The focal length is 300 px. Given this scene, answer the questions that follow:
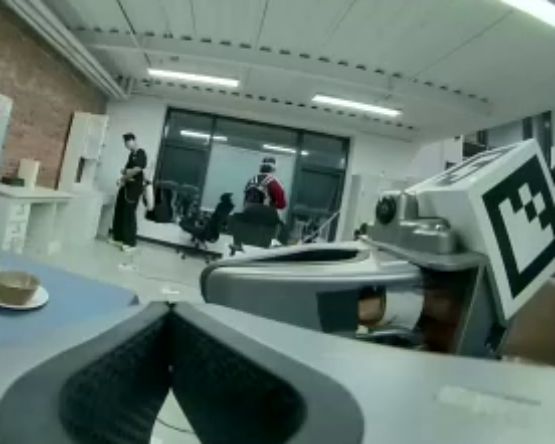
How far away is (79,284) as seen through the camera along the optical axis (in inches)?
27.77

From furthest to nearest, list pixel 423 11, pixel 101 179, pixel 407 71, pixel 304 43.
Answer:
pixel 101 179, pixel 407 71, pixel 304 43, pixel 423 11

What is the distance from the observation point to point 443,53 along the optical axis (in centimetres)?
286.4

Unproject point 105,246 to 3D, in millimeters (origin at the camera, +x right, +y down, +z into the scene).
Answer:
(-2328, 419, 3801)

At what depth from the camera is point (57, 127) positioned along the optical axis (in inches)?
120.59

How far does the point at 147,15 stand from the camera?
2454 mm

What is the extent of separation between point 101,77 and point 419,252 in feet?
14.571

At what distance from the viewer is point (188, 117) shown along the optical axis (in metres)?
4.506

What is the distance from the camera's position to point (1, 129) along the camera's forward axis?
1.477m

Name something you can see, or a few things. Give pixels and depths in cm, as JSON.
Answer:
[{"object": "saucer", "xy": [39, 300], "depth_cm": 52.7}]

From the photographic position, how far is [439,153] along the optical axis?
18.133 feet

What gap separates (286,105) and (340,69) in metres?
1.594

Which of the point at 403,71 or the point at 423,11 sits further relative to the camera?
the point at 403,71

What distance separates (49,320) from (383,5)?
9.722 ft

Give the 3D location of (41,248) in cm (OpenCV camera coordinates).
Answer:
(-242.1, 39.1, 259.0)

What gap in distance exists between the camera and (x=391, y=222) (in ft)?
0.647

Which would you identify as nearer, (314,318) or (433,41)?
(314,318)

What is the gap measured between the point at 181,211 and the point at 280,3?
332.1 cm
